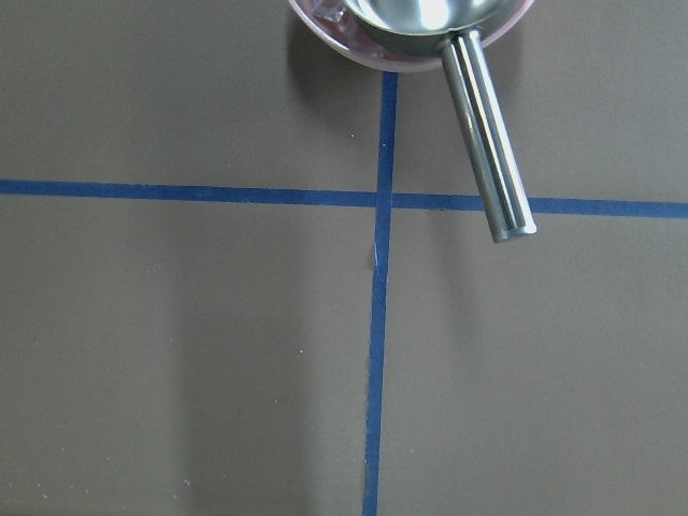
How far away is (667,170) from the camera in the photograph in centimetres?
31.9

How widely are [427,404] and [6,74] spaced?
0.362m

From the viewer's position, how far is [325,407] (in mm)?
340

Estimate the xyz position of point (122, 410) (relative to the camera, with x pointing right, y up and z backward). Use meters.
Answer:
(-0.156, -0.108, -0.347)

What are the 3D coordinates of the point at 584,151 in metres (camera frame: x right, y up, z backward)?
(0.154, 0.068, -0.321)

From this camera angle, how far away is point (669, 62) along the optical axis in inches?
12.39

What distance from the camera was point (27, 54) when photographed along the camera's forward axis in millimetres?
334

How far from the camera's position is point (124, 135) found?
334mm

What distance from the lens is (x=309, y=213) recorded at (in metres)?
0.332

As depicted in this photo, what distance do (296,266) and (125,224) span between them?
0.120 m

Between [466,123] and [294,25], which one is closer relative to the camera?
[466,123]

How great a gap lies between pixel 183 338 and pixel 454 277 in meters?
0.189

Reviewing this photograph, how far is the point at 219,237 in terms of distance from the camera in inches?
13.22

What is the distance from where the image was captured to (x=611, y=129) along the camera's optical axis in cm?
31.9

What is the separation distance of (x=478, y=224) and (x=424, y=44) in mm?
134

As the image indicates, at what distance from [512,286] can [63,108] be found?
0.324 meters

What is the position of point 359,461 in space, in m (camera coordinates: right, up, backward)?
(0.010, -0.141, -0.341)

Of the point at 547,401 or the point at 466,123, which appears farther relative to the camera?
the point at 547,401

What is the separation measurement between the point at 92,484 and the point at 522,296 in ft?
1.073

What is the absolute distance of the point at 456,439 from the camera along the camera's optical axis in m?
0.337
